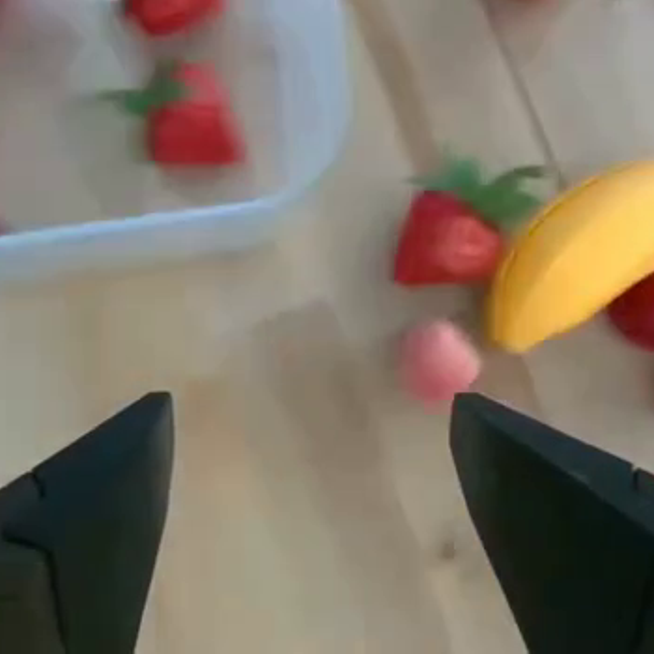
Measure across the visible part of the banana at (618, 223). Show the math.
Actual span ≈ 3.3 cm
Edges: (600, 176), (640, 278)
Span in pixels = √((640 − 600)² + (278 − 176)²) = 110 px
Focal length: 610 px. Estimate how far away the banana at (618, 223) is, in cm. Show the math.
Distance from the camera = focal length × actual span / span in pixels = 610 × 3.3 / 110 = 18.3 cm
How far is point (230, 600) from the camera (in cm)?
20.5
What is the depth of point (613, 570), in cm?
6.7
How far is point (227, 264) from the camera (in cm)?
21.3
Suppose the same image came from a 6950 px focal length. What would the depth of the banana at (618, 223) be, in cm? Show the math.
Distance from the camera = focal length × actual span / span in pixels = 6950 × 3.3 / 110 = 208.5 cm
